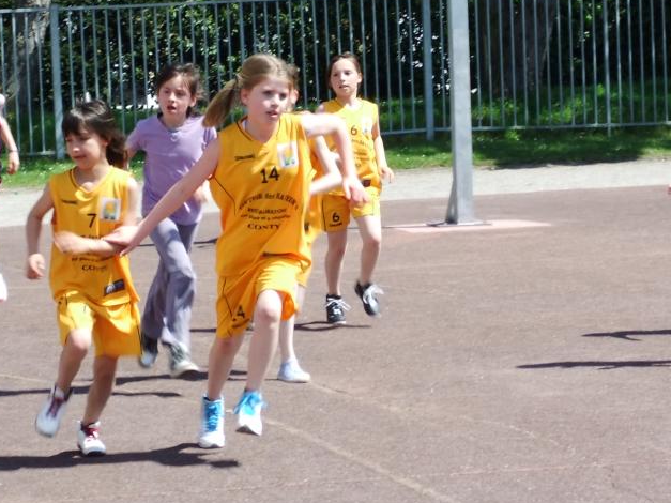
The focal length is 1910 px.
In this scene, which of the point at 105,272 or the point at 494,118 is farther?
the point at 494,118

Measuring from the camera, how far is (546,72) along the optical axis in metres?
24.7

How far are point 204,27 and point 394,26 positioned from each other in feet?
8.01

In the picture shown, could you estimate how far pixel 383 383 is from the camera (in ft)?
30.6

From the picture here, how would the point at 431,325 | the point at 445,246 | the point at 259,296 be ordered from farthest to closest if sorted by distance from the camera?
the point at 445,246, the point at 431,325, the point at 259,296

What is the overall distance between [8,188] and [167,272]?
11871 millimetres

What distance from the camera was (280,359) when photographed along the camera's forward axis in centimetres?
999

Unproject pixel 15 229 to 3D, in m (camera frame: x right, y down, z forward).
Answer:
(-2.96, -0.20, 17.55)

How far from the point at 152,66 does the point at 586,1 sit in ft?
18.7

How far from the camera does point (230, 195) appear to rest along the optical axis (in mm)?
7894

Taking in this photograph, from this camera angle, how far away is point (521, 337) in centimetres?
1063

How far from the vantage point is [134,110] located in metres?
23.6

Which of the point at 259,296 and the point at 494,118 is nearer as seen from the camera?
the point at 259,296

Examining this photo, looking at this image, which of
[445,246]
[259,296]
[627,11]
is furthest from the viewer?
[627,11]

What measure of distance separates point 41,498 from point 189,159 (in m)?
3.46

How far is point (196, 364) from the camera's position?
10101 mm

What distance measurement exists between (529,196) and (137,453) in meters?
11.8

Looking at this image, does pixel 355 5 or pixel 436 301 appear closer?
pixel 436 301

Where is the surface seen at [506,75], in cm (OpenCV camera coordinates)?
(223, -229, 2482)

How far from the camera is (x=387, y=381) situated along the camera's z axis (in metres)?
9.39

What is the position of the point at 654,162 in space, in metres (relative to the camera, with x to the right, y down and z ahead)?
(3.79, -1.06, 22.76)

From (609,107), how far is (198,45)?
5.35 metres

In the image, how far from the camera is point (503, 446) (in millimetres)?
7876
